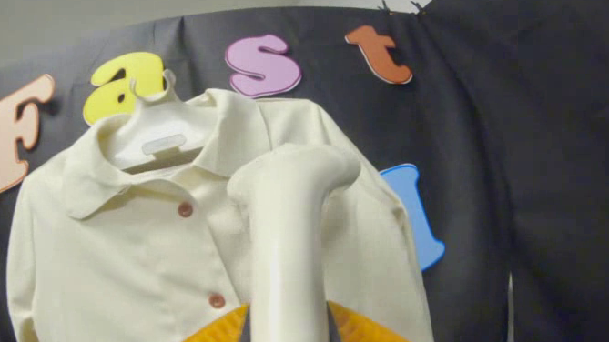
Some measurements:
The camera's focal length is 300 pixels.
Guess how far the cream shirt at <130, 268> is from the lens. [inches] 8.5 in.
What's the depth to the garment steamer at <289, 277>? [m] 0.117 m.
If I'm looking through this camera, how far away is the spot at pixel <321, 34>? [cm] 88.9 cm.
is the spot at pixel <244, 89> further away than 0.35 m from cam Yes.
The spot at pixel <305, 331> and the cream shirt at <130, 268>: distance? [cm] 19.3 cm.
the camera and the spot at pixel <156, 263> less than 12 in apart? Yes.
